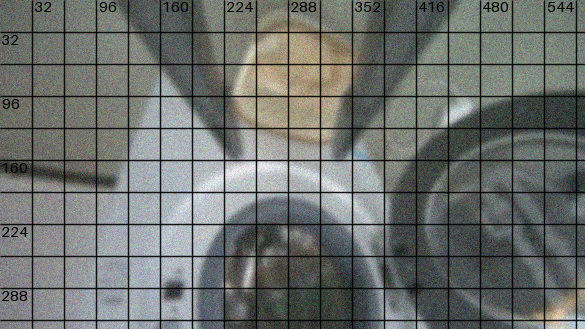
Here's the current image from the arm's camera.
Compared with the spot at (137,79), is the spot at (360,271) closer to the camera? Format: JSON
{"value": true}

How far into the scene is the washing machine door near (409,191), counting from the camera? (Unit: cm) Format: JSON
{"value_cm": 50.6}

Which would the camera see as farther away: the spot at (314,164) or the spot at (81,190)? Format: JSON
{"value": "spot at (81,190)"}

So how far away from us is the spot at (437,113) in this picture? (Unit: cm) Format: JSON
{"value_cm": 79.6}

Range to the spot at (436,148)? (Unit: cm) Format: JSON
{"value_cm": 49.7}

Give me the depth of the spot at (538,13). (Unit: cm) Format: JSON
{"value_cm": 53.6}

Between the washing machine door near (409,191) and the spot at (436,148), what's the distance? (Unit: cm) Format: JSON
{"value_cm": 11.4}

